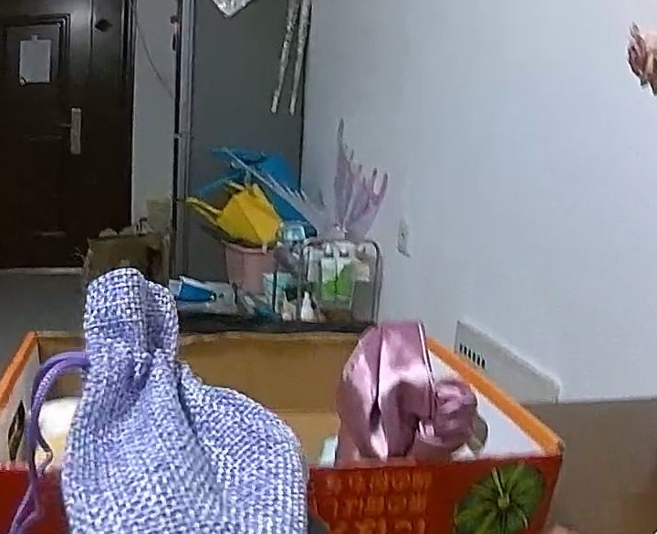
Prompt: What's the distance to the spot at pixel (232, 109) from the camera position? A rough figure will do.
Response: 293 cm

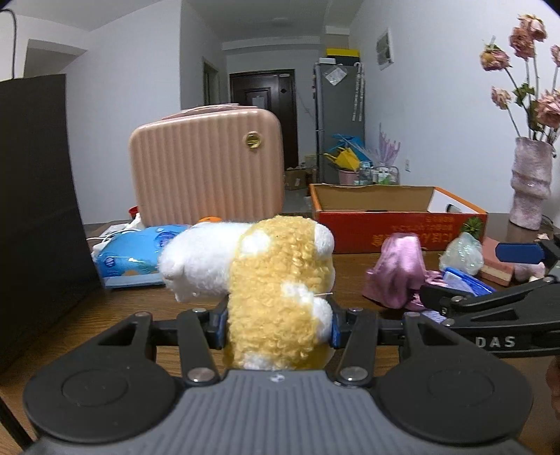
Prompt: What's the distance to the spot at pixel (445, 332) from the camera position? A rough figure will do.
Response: 8 cm

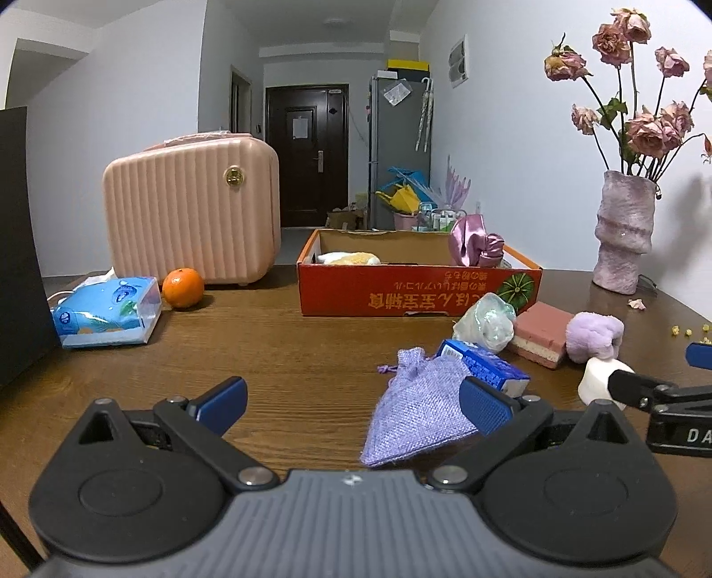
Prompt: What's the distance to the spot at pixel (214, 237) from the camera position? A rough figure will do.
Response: 47 cm

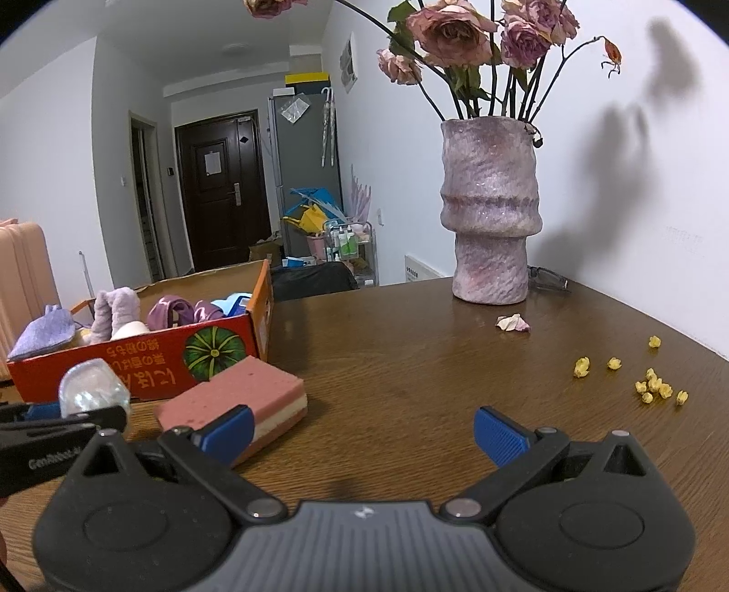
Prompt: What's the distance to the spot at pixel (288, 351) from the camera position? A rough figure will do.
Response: 35 cm

